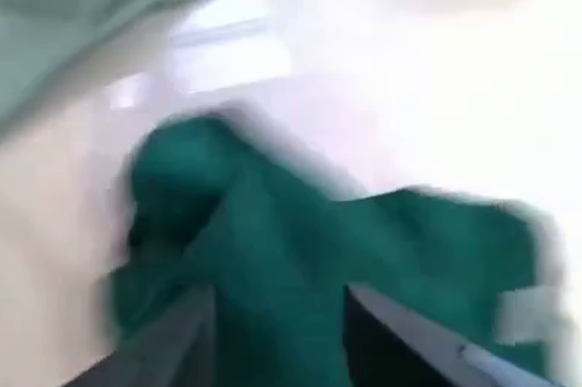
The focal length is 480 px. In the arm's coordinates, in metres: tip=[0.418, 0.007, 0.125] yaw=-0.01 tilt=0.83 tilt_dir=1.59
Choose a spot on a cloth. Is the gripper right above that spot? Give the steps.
Cloth: pixel (240, 231)
Going straight down, the gripper lands at: (269, 381)
Offset right in the picture ≈ -0.014 m
Offset up in the picture ≈ 0.070 m
Picture right, in the arm's axes = (cos(yaw), sin(yaw)) = (cos(-0.01), sin(-0.01)) = (1.000, -0.010)
Picture up, in the arm's axes = (-sin(yaw), cos(yaw)) = (0.010, 1.000)
Move = offset right · picture right + offset up · picture up = -0.014 · (1.000, -0.010) + 0.070 · (0.010, 1.000) = (-0.013, 0.070) m
New position = tip + move = (0.418, 0.007) + (-0.013, 0.070) = (0.405, 0.077) m
Length of the move = √((-0.013)² + 0.070²) = 0.071 m
Lined up (within 0.02 m)? 0.071 ≥ 0.02, so no
